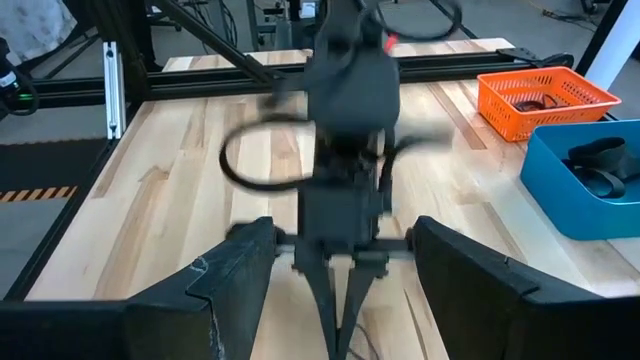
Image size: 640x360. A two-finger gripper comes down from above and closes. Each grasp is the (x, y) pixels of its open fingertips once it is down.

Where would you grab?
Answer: [[218, 192], [246, 175]]

